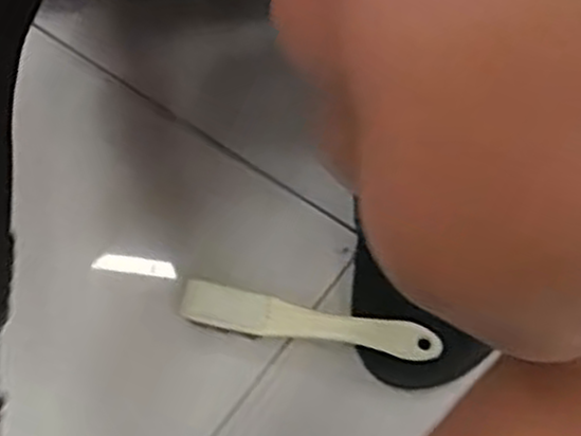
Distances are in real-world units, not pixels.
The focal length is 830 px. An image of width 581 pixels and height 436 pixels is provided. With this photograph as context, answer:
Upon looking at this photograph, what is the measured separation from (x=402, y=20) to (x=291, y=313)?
375 millimetres

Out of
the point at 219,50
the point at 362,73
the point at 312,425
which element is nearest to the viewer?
the point at 362,73

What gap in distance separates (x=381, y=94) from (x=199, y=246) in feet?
1.418

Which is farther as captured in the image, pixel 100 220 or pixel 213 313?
pixel 100 220

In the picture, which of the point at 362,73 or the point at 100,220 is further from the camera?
the point at 100,220

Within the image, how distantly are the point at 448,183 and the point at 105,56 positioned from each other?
0.524m

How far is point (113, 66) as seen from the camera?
655mm

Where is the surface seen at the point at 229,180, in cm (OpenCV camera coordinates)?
(-4.6, -2.8, 62.3)

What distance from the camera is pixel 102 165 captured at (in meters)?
0.622

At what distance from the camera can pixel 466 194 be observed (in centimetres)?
18.2

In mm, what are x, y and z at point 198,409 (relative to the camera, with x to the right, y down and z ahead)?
(-58, 120, 521)

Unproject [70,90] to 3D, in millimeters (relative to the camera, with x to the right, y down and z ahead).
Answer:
(-173, -100, 648)

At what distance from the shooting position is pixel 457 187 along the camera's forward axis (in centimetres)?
18.2

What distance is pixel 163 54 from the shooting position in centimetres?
66.2

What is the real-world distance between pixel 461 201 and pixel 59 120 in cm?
50.9

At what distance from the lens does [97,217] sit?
60.5 cm

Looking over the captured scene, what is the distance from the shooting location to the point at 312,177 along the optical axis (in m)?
0.618

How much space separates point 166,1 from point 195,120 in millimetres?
123

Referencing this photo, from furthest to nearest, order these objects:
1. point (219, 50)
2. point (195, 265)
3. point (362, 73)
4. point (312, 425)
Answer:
point (219, 50) > point (195, 265) > point (312, 425) > point (362, 73)

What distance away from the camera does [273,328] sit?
1.747 feet

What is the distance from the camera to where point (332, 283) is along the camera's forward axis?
1.899 ft

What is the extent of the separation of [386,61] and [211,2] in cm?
54.2
